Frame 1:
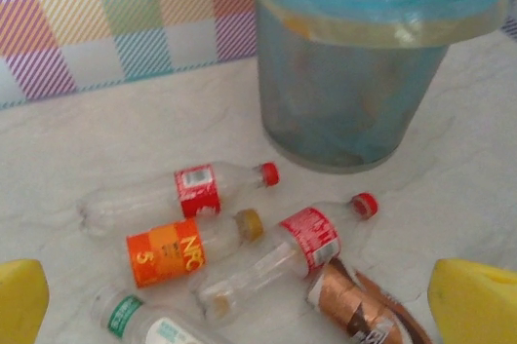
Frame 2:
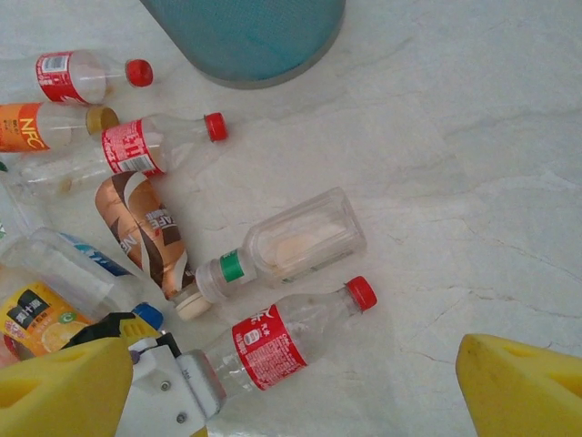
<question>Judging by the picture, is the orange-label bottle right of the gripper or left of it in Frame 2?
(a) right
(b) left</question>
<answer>(b)</answer>
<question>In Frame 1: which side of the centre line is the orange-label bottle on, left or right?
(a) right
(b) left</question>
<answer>(b)</answer>
